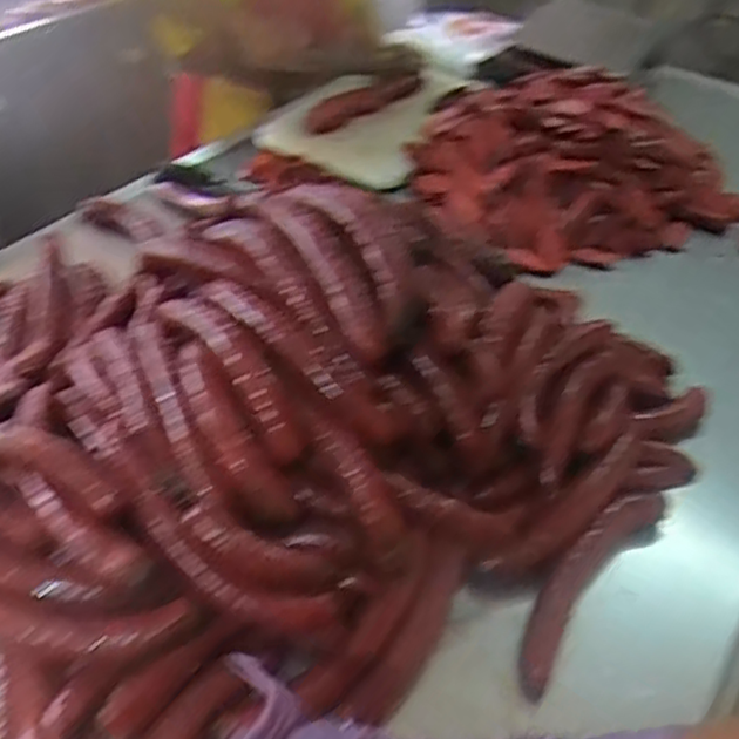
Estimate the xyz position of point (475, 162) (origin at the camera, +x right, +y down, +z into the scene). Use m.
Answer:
(0.171, -0.334, 1.250)

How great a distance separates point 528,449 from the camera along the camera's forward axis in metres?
0.806

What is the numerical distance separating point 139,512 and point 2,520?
14.1cm

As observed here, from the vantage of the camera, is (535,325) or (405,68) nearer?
(535,325)

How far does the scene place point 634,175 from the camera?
121.5 cm

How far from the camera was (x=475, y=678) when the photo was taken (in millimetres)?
716

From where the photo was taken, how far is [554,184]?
1248 mm

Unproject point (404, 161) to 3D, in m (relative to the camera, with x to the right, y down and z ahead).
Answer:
(0.061, -0.368, 1.371)

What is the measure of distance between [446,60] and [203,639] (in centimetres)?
138.3

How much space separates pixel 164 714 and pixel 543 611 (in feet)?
1.212

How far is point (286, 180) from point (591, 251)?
512 millimetres

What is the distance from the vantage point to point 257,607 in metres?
0.657

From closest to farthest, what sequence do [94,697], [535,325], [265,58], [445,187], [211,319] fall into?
[94,697] < [211,319] < [535,325] < [445,187] < [265,58]

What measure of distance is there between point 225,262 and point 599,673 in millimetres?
565

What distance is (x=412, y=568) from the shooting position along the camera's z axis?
0.711 m

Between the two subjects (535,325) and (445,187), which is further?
(445,187)

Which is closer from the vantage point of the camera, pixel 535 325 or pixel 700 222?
pixel 535 325

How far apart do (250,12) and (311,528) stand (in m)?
1.017

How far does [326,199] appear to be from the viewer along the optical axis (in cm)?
83.6

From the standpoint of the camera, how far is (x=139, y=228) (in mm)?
1131

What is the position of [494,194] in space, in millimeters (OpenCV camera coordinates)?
(196, -275, 1215)

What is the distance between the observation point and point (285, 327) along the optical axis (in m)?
0.757

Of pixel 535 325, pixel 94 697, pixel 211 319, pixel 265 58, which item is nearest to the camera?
pixel 94 697
